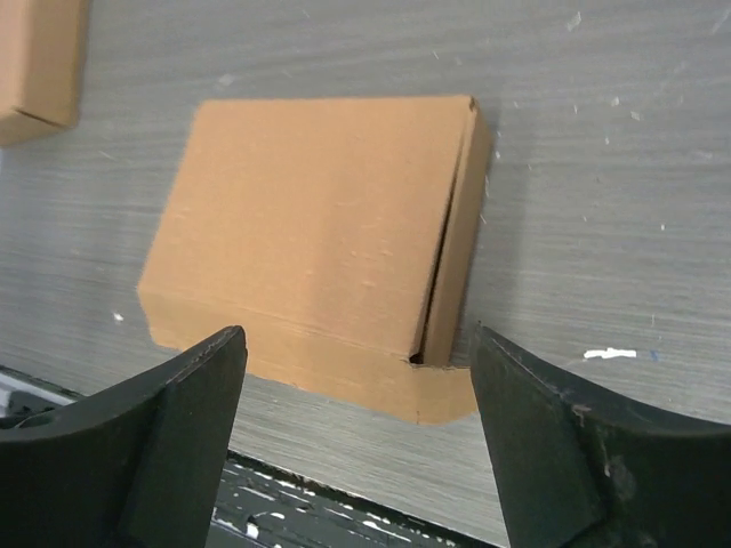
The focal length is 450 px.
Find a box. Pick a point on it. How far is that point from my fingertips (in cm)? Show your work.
Where the fingertips would meet: at (352, 333), depth: about 14.9 cm
Box: at (318, 223), depth: about 32.5 cm
Forward = object depth - fingertip depth = 32.5 - 14.9 = 17.6 cm
Right of the fingertips: about -2.8 cm
Down from the fingertips: about -5.8 cm
Straight-line distance = sqrt(forward^2 + right^2 + down^2) = sqrt(17.6^2 + (-2.8)^2 + (-5.8)^2) = 18.7 cm
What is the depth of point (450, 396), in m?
0.292
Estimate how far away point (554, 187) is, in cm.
32.9
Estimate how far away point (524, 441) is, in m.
0.100
